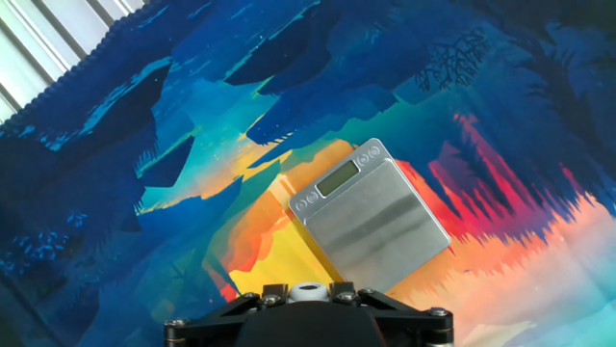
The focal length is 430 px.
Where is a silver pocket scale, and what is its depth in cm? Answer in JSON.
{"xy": [377, 232], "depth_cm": 41.9}
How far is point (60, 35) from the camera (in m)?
0.416
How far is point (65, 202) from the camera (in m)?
0.426
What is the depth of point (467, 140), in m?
0.432
